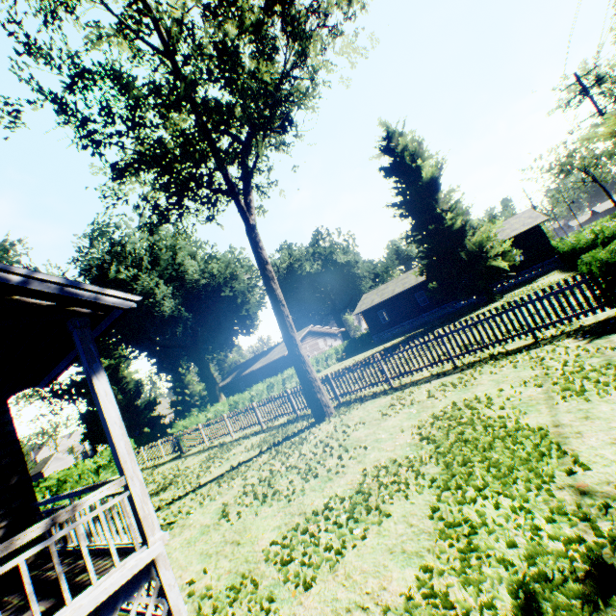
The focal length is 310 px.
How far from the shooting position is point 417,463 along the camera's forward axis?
5.44 meters

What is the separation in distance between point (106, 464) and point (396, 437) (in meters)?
23.5

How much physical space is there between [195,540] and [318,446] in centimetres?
361

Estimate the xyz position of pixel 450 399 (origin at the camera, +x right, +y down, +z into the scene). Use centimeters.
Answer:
(360, 232, 776)

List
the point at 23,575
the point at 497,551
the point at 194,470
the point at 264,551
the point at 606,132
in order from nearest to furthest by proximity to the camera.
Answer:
the point at 497,551, the point at 23,575, the point at 606,132, the point at 264,551, the point at 194,470

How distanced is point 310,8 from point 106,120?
29.1 ft

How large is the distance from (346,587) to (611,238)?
19.4 m

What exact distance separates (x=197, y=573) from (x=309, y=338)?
36403 millimetres

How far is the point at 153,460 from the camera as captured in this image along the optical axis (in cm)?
2211

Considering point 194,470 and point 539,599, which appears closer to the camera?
point 539,599

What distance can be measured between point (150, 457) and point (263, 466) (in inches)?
681

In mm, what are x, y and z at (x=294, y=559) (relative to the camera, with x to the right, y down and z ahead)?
(-195, 3508, 4293)

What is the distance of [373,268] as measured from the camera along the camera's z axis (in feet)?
200

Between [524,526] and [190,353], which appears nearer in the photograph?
[524,526]

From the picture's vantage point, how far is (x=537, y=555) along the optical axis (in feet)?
9.13

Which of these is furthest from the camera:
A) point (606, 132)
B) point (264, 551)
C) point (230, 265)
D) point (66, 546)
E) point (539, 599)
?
point (230, 265)

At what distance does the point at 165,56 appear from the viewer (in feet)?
35.7

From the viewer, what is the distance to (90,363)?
4562 millimetres

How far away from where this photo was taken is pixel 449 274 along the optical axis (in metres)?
28.4

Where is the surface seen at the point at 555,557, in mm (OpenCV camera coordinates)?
(2175, 2192, 2703)

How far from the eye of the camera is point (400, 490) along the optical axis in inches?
188

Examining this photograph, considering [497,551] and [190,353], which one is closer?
[497,551]

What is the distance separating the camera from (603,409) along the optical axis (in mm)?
4547
